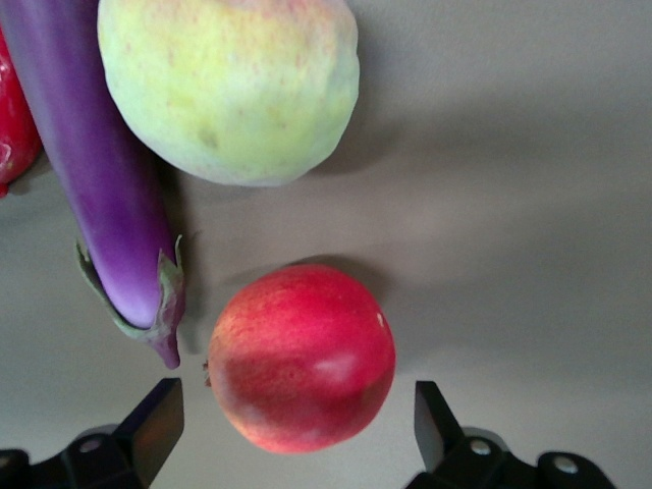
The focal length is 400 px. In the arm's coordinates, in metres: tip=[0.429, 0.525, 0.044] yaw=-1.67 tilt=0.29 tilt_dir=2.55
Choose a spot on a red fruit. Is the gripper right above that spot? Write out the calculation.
Red fruit: at (302, 357)
Going straight down, the gripper lands at: (302, 389)
Offset right in the picture ≈ 0.003 m
Offset up in the picture ≈ 0.025 m
Picture right, in the arm's axes = (cos(yaw), sin(yaw)) = (cos(-1.67), sin(-1.67)) = (-0.099, -0.995)
Picture up, in the arm's axes = (-sin(yaw), cos(yaw)) = (0.995, -0.099)
Move = offset right × picture right + offset up × picture up = 0.003 × (-0.099, -0.995) + 0.025 × (0.995, -0.099) = (0.025, -0.005) m
Target = tip + move = (0.429, 0.525) + (0.025, -0.005) = (0.454, 0.520) m
Distance to move = √(0.025² + (-0.005)²) = 0.025 m
Lined up (within 0.02 m)? 0.025 ≥ 0.02, so no
